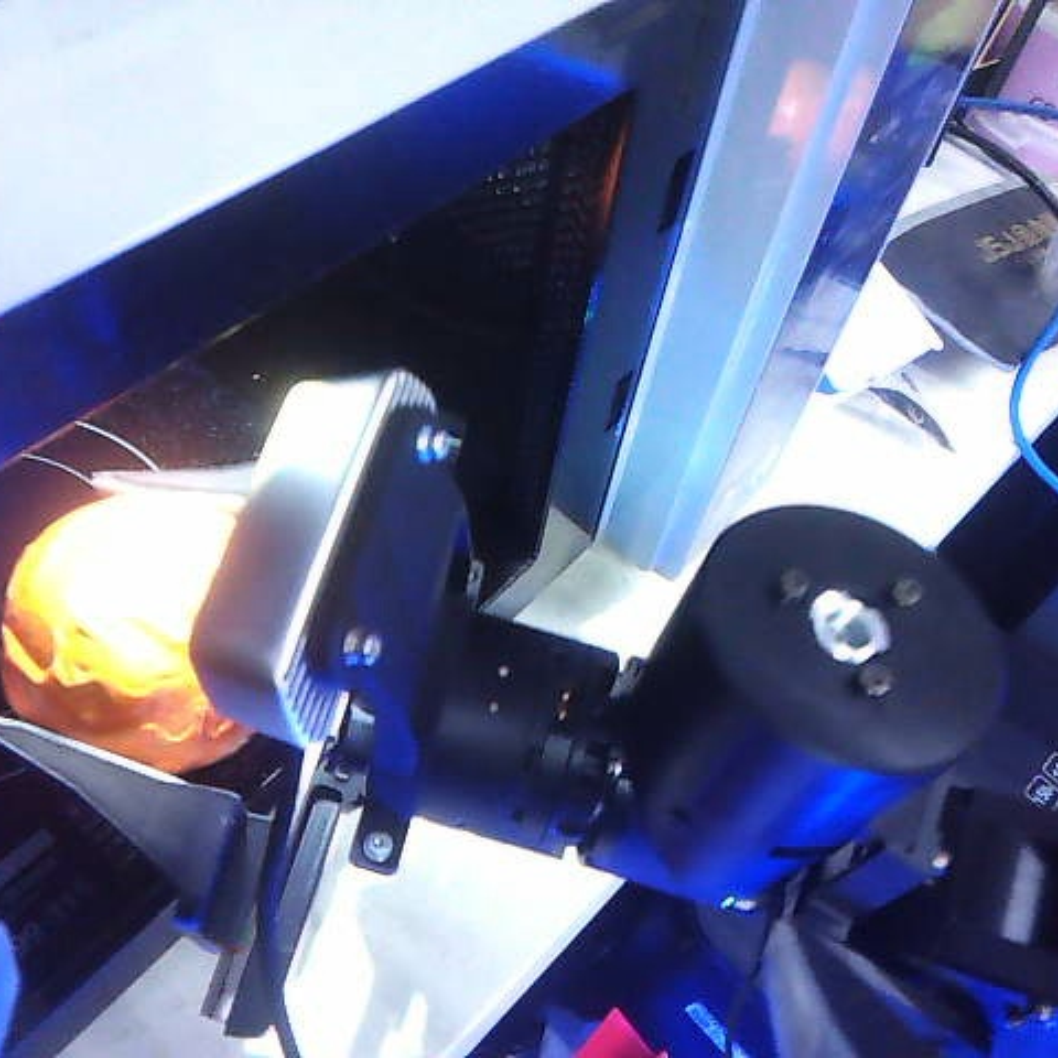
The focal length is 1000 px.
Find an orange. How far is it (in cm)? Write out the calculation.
Pixel: (91, 629)
Opposite edges: (115, 489), (128, 756)
Size in pixels = sqrt((128 - 115)^2 + (756 - 489)^2) = 267 px
Real size ≈ 7.0 cm
Distance from the camera = focal length * real size / size in pixels = 1000 * 7.0 / 267 = 26.2 cm
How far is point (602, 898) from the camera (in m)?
0.356
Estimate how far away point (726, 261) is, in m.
0.278
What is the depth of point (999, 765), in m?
0.657
